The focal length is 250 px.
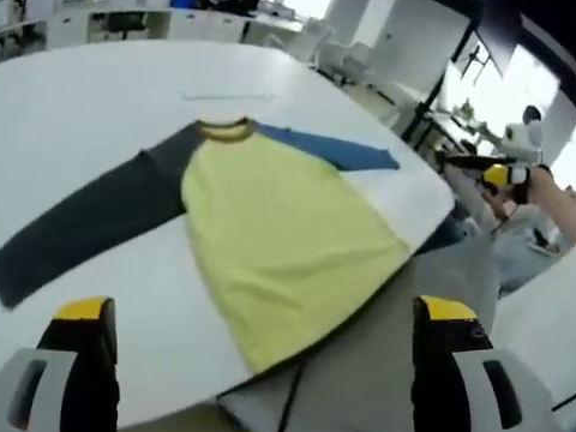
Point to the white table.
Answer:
(13, 127)

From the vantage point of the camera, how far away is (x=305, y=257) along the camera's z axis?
366mm

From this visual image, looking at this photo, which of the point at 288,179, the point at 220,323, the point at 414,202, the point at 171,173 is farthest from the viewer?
the point at 414,202

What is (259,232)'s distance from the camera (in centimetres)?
36.4

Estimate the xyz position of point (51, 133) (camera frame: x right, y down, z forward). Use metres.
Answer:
(-0.450, -0.147, 0.308)

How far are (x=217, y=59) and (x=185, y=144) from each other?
60.3 centimetres

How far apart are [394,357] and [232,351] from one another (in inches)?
9.09

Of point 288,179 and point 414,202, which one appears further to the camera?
point 414,202

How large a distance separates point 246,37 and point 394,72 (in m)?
2.974

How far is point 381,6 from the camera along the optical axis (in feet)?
9.995

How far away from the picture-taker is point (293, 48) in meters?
2.175

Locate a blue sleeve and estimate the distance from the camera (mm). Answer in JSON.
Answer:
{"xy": [331, 149], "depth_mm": 608}

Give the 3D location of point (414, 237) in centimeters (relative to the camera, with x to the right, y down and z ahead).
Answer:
(27.6, 5.0, 50.6)

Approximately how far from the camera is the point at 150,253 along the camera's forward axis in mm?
279

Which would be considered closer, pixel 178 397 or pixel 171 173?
pixel 178 397

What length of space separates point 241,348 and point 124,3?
254.7 centimetres

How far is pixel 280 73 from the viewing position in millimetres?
902

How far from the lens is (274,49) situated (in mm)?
1196

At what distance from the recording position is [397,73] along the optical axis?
13.441 feet

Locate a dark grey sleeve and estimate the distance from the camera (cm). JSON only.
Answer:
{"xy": [85, 226], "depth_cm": 25.5}
